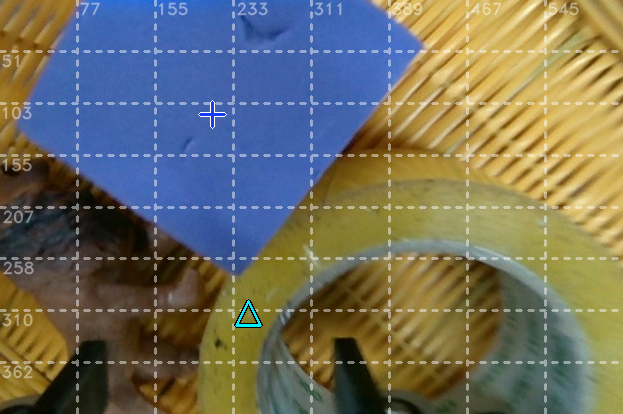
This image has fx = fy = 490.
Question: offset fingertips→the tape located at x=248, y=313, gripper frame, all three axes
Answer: 0.9cm to the right / 3.1cm up / 4.1cm back

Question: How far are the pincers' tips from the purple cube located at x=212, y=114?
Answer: 10.3cm

